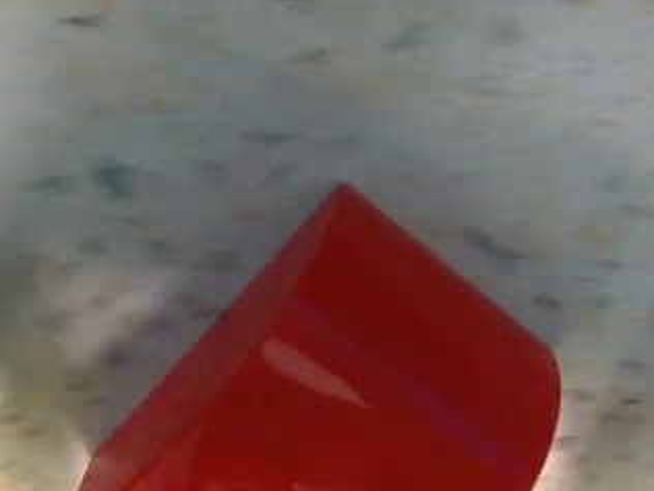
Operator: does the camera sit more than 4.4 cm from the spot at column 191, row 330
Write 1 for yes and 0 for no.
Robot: 1
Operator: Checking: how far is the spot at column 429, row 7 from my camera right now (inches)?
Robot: 3.0
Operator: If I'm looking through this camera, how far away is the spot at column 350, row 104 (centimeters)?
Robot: 8.0
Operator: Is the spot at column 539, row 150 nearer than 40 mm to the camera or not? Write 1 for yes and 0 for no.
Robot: 0
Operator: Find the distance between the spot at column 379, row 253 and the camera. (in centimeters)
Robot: 8.0
